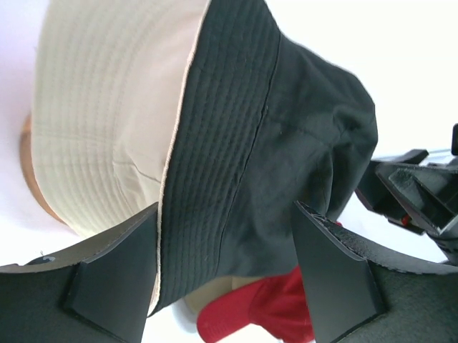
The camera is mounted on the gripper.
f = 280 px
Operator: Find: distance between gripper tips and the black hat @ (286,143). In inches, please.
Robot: Around 2.6 in, I'd say.
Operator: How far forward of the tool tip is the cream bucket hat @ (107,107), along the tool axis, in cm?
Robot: Close to 9.3 cm.
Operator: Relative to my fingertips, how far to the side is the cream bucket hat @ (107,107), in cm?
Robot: Best guess: 9.2 cm to the left.
